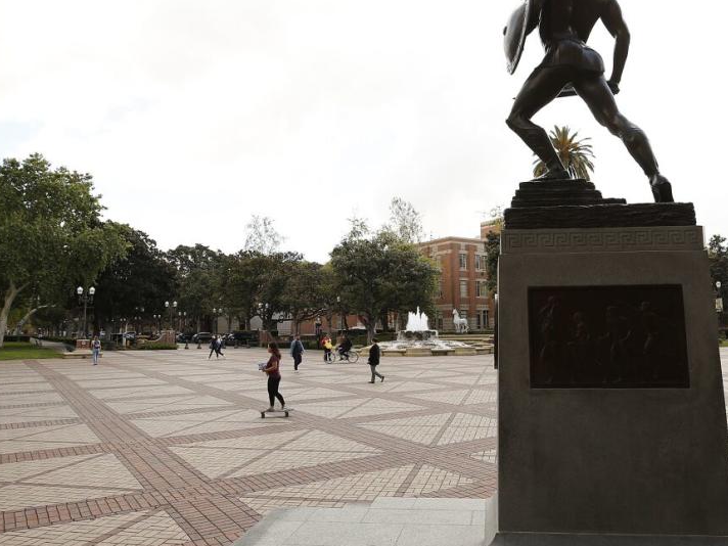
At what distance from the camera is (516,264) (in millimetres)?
3558

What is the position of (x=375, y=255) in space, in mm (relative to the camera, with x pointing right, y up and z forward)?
(1182, 1453, 43917)

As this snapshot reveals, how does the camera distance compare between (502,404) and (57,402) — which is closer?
(502,404)

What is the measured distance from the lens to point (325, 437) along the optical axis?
979cm

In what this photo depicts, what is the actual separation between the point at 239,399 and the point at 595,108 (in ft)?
43.3

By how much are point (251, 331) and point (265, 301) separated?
870 cm

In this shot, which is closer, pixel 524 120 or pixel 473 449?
pixel 524 120

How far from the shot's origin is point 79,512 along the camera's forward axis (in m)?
6.09

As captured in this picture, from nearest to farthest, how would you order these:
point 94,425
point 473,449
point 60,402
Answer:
point 473,449, point 94,425, point 60,402

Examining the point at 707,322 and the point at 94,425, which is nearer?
the point at 707,322

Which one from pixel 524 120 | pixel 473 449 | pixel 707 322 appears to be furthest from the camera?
pixel 473 449

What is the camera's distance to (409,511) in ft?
16.3

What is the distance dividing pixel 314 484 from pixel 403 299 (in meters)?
37.7

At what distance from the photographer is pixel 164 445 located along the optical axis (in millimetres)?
9407

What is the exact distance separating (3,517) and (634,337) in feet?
21.2

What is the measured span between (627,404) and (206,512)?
15.2 feet

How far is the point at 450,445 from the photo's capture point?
8836mm

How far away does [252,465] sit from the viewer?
789 cm

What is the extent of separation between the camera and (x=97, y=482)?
286 inches

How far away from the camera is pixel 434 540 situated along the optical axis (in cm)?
417

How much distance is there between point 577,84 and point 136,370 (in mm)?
25513

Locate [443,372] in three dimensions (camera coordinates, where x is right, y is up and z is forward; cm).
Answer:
(344, -421, 2239)

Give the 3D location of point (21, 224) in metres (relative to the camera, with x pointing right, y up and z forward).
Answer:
(-23.00, 3.30, 38.75)
